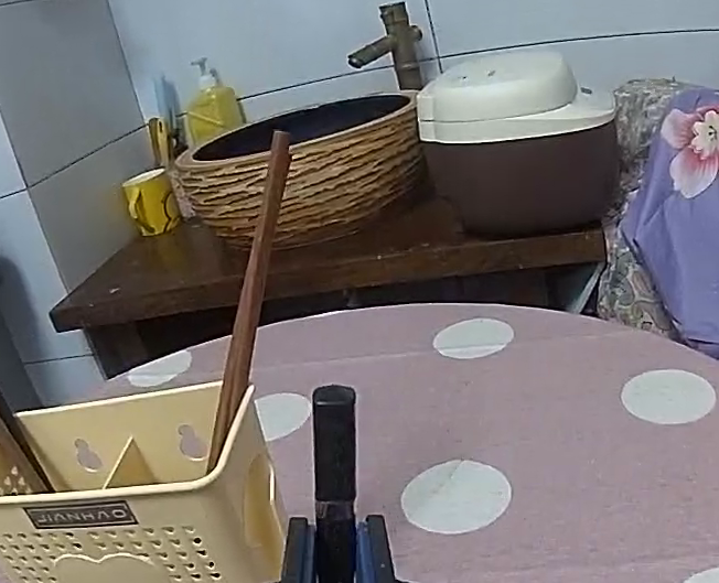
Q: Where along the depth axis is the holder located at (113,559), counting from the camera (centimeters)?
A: 25 cm
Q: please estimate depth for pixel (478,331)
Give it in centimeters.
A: 60 cm
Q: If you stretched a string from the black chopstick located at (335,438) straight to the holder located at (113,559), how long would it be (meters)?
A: 0.19 m
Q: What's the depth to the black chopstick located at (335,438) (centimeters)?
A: 12 cm
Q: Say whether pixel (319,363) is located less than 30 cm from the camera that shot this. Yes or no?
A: No
